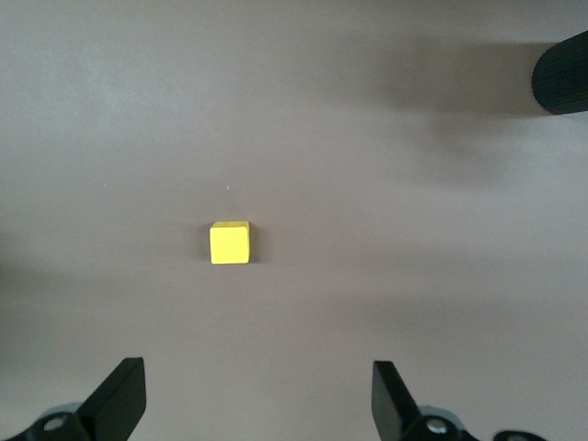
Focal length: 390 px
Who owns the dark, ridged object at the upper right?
I can't tell who owns it from the photo.
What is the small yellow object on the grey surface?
It looks like a small cube-shaped block.
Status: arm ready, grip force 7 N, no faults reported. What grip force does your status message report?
7 N.
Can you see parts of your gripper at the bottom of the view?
Yes, I can.
How far is the block near (230, 242) from me, looking through this camera? Answer in a sentence.
The block near (230, 242) appears at a camera distance of 0.512 m.
